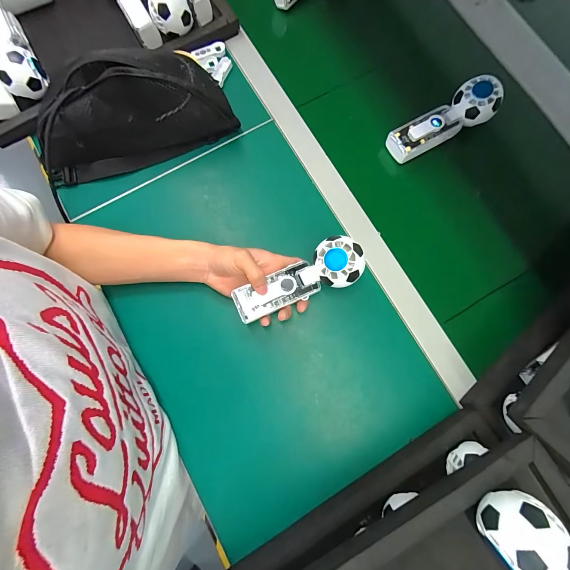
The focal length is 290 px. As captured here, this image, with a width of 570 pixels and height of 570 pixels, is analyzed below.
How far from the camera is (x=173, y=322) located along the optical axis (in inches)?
16.14

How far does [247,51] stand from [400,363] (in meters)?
0.555

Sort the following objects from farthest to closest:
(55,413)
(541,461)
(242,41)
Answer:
1. (242,41)
2. (541,461)
3. (55,413)

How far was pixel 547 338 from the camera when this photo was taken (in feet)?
1.238

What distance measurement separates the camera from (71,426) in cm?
19.4

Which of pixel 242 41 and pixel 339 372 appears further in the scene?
pixel 242 41

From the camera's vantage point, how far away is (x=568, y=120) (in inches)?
18.58

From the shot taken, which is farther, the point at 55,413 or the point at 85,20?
the point at 85,20

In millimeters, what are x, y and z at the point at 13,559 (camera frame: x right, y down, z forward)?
(-135, 137, 143)

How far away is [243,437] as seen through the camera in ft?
1.242

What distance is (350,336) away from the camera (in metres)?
0.401

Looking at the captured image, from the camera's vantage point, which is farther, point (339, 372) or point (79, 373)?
point (339, 372)

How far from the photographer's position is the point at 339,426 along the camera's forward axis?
0.376 meters

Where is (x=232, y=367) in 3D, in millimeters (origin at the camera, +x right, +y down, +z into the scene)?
(-75, 117, 407)

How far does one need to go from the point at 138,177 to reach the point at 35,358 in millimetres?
341

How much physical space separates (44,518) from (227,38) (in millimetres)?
634

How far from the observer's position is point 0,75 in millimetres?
404

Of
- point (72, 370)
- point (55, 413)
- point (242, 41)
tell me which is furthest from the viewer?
point (242, 41)

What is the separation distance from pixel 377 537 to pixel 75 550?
0.247 metres

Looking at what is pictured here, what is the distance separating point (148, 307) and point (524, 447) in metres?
0.466

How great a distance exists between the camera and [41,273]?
26.7cm

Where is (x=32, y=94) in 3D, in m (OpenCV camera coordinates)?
(-0.387, -0.291, 0.438)
